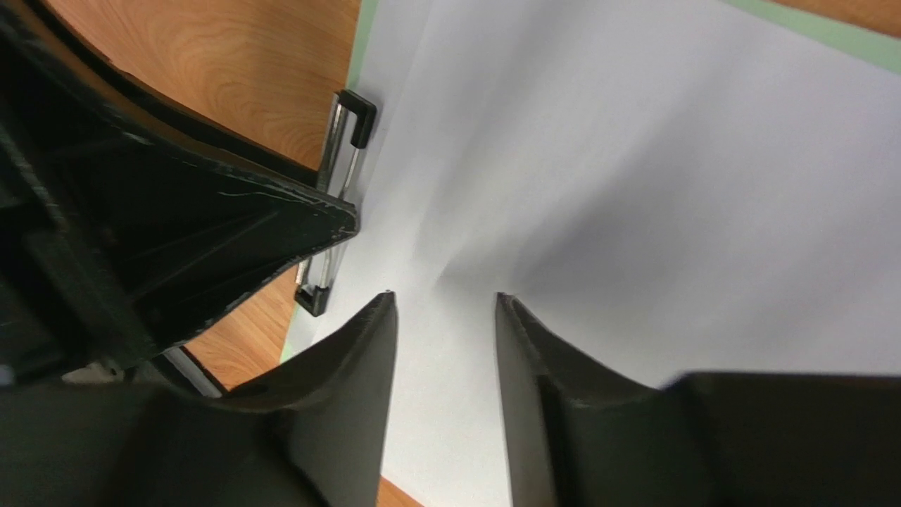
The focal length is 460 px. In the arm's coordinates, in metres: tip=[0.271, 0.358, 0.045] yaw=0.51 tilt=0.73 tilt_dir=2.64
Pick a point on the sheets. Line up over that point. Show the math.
Sheets: at (445, 301)
Going straight down, the gripper lands at: (477, 276)
Error right in the picture ≈ -0.014 m
Error up in the picture ≈ -0.013 m
Picture right, in the arm's axes = (cos(yaw), sin(yaw)) = (cos(0.51), sin(0.51)) = (0.873, 0.488)
Picture up, in the arm's axes = (-sin(yaw), cos(yaw)) = (-0.488, 0.873)
Move = error right × picture right + error up × picture up = -0.014 × (0.873, 0.488) + (-0.013) × (-0.488, 0.873) = (-0.006, -0.018) m
Goal = tip + move = (0.271, 0.358) + (-0.006, -0.018) = (0.265, 0.340) m
Length of the move = √((-0.006)² + (-0.018)²) = 0.019 m
Lined up to begin with (within 0.02 m)? 0.019 < 0.02, so yes
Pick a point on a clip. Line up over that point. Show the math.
Clip: at (337, 158)
Going straight down, the gripper lands at: (477, 276)
Error right in the picture ≈ -0.057 m
Error up in the picture ≈ 0.043 m
Picture right, in the arm's axes = (cos(yaw), sin(yaw)) = (cos(0.51), sin(0.51)) = (0.873, 0.488)
Picture up, in the arm's axes = (-sin(yaw), cos(yaw)) = (-0.488, 0.873)
Move = error right × picture right + error up × picture up = -0.057 × (0.873, 0.488) + 0.043 × (-0.488, 0.873) = (-0.071, 0.010) m
Goal = tip + move = (0.271, 0.358) + (-0.071, 0.010) = (0.200, 0.368) m
Length of the move = √((-0.071)² + 0.010²) = 0.072 m
Lined up to begin with (within 0.02 m)? 0.072 ≥ 0.02, so no
